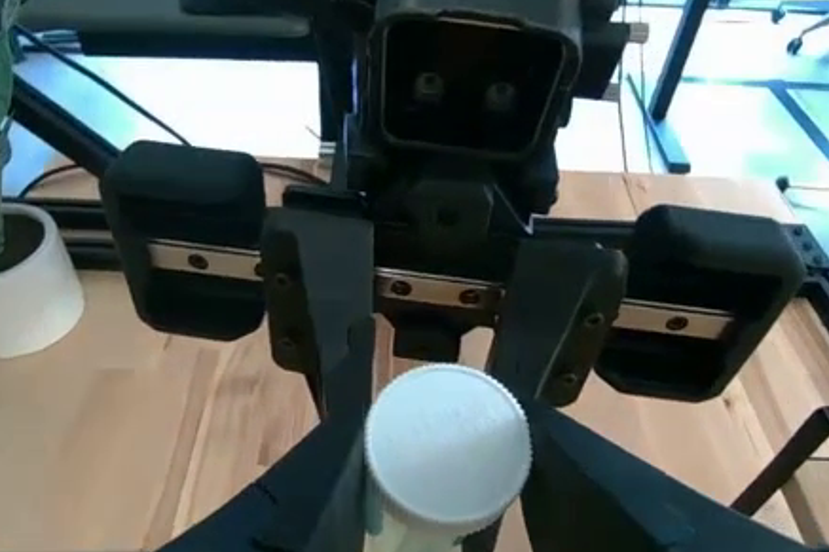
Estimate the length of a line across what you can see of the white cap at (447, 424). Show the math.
Real size: about 2.6 cm
Opposite edges: (447, 365), (447, 532)
Apparent size = 532 - 365 = 167 px
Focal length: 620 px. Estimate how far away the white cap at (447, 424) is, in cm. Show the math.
Distance = focal length * real size / apparent size = 620 * 2.6 / 167 = 9.7 cm
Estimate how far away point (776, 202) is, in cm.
62.6
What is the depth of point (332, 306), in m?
0.149
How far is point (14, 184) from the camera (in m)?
0.594
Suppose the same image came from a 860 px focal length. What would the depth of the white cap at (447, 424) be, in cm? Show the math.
Distance = focal length * real size / apparent size = 860 * 2.6 / 167 = 13.4 cm
